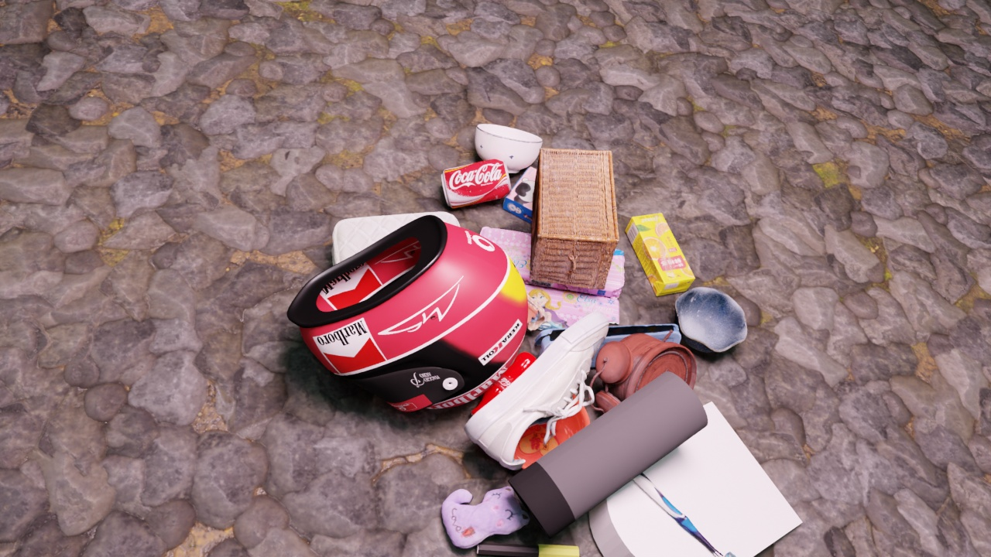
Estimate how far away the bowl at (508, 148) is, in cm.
119.0
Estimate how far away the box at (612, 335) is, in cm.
102.6
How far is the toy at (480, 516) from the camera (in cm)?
87.2
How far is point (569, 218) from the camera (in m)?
1.008
